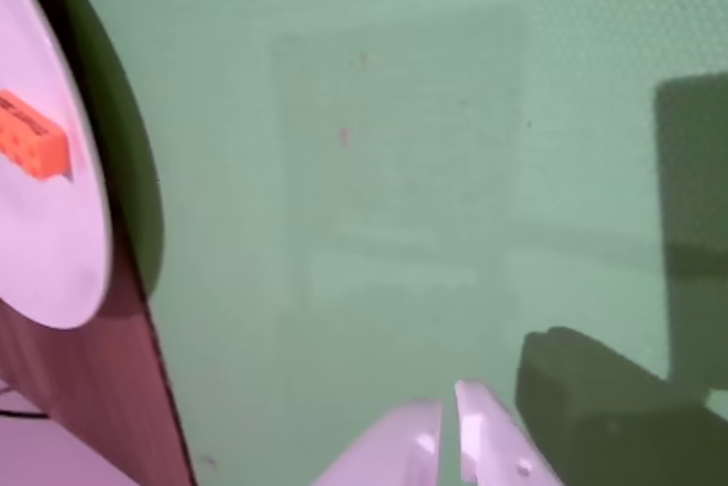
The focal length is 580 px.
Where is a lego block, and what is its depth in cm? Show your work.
Location: (22, 133)
Edge pixels: (8, 158), (39, 112)
Size in pixels = sqrt((39 - 8)**2 + (158 - 112)**2) = 55 px
Physical size ~ 2.0 cm
Distance from the camera = focal length * physical size / size in pixels = 580 * 2.0 / 55 = 21.1 cm
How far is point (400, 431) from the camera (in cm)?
9.2
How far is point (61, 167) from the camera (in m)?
0.208
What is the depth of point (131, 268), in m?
0.231
